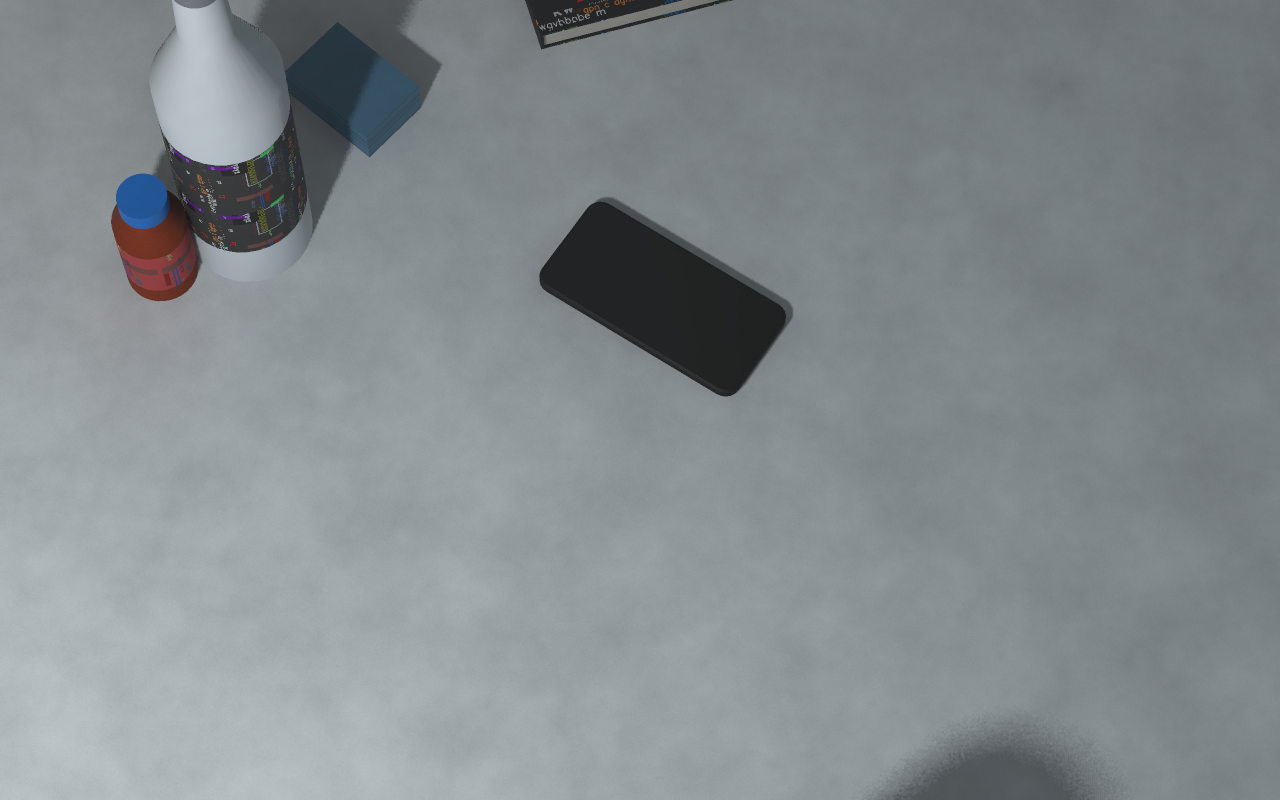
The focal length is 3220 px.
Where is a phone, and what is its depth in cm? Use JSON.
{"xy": [662, 298], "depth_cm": 196.1}
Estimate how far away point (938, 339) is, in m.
1.960
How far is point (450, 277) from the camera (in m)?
1.975
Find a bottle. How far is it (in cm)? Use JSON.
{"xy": [153, 239], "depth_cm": 190.1}
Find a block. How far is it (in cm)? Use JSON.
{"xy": [353, 89], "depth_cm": 199.7}
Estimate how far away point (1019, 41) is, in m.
2.046
